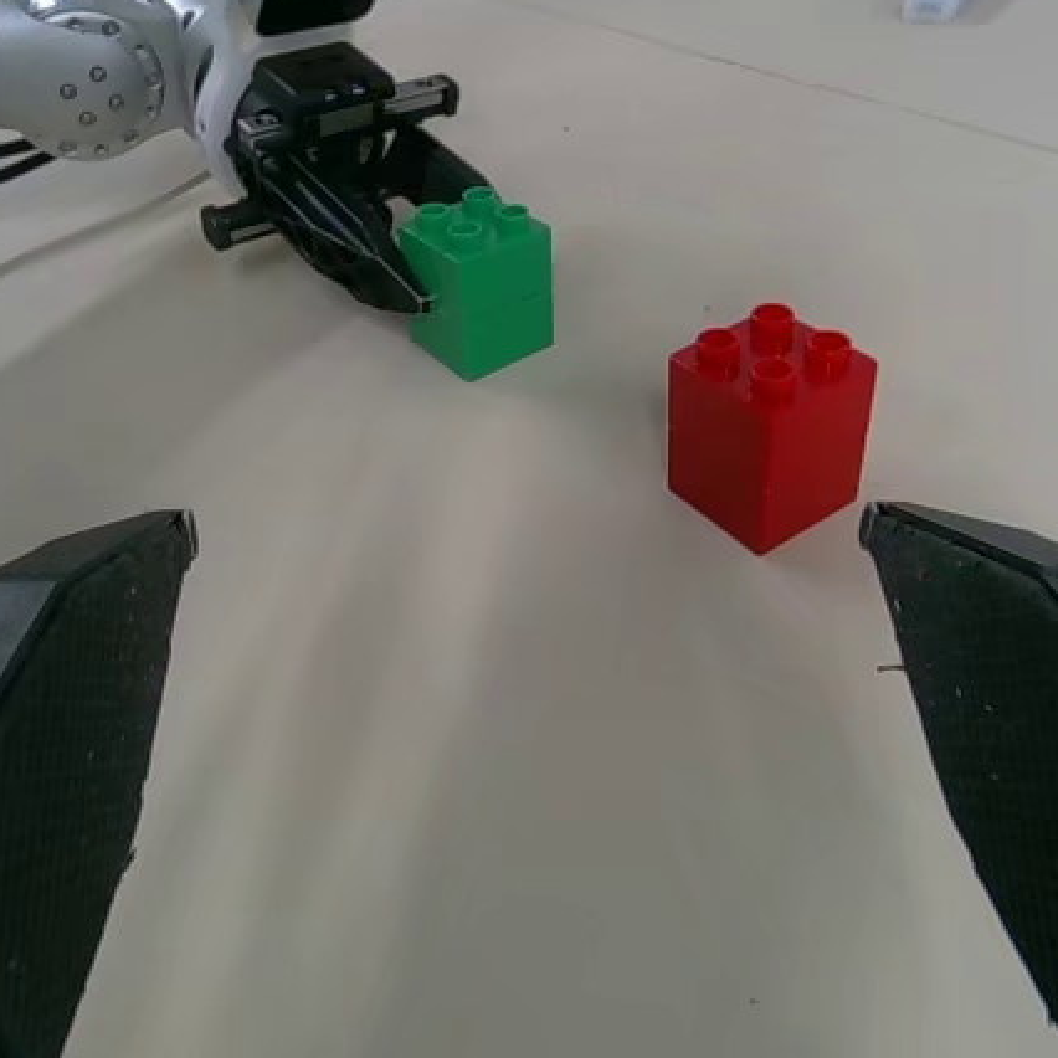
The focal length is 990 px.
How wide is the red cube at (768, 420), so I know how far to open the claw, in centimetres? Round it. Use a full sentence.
In reality, the red cube at (768, 420) is 4 cm wide.
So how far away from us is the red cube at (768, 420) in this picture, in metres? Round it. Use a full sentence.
The distance between the lens and the red cube at (768, 420) is 0.19 m.
